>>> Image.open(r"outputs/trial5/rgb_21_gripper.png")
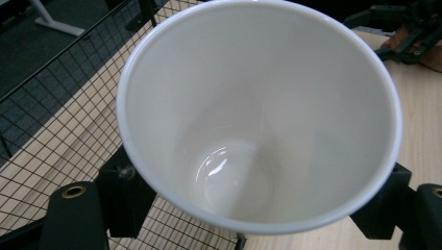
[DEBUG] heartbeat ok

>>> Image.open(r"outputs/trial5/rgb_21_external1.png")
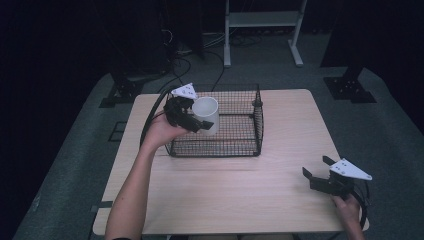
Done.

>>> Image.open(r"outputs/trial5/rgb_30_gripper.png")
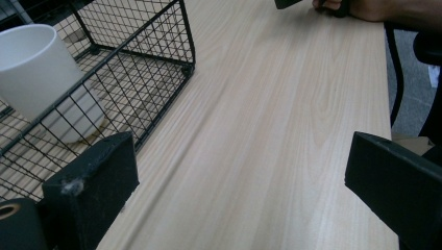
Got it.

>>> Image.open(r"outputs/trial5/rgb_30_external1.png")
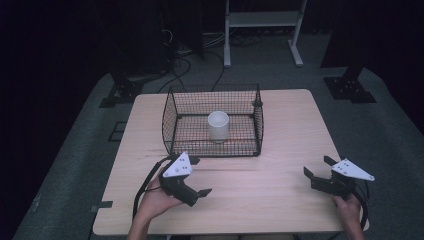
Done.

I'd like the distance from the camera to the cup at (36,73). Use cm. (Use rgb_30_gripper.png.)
18.1
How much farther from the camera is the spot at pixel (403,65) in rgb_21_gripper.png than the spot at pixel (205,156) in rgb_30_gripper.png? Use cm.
17.0
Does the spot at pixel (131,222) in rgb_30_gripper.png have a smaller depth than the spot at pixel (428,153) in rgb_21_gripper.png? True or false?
true
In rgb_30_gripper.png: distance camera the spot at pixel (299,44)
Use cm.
35.1
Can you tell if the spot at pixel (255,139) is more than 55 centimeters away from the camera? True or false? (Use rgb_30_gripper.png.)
false
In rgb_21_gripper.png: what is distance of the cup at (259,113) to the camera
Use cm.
10.8
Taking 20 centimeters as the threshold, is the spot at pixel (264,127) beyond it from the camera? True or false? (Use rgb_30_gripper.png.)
true
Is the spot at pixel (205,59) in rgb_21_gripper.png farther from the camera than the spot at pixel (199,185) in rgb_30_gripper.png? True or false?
false
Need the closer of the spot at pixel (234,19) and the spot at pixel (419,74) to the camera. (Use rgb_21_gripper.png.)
spot at pixel (234,19)
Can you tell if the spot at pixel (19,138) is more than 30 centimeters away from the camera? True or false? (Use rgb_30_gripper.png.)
false
